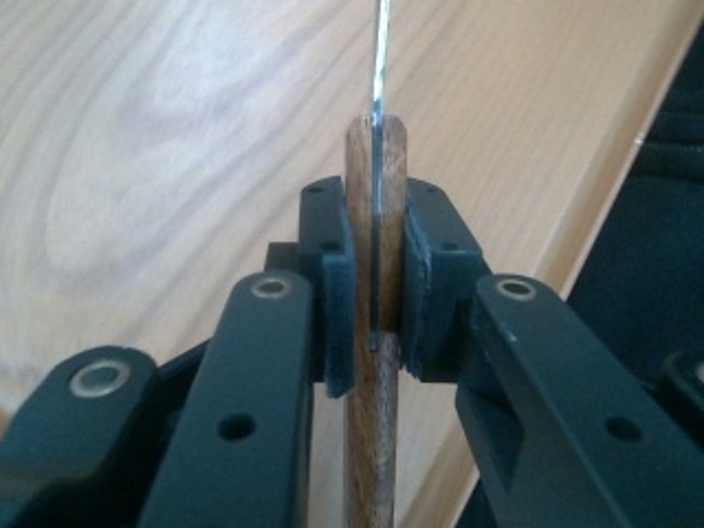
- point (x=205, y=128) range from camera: 0.15 m
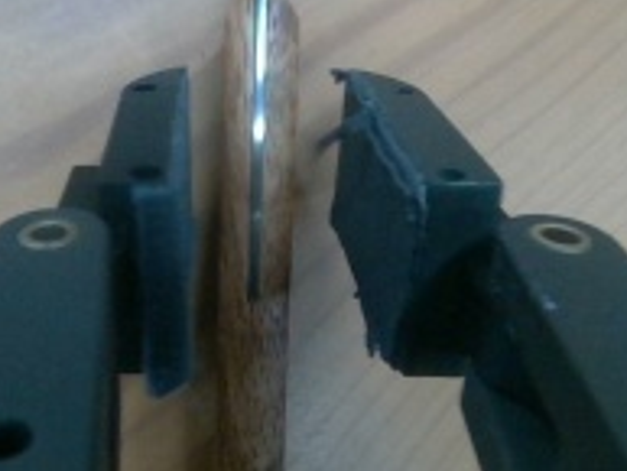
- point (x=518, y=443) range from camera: 0.07 m
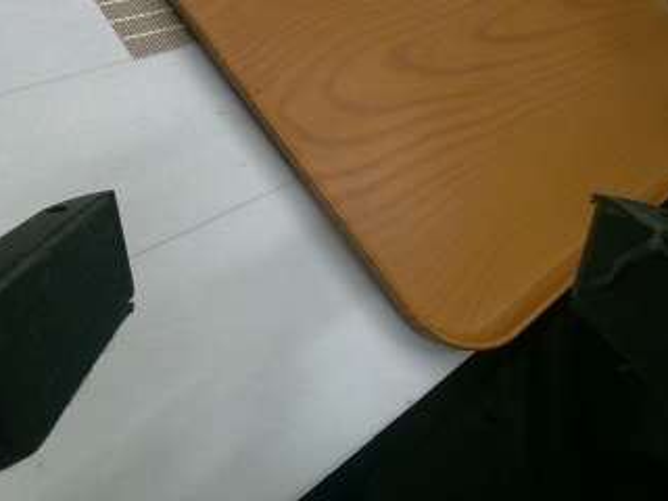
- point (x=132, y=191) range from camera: 0.18 m
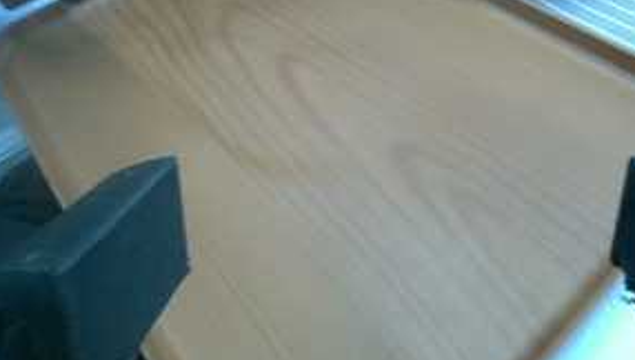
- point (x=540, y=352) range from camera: 0.17 m
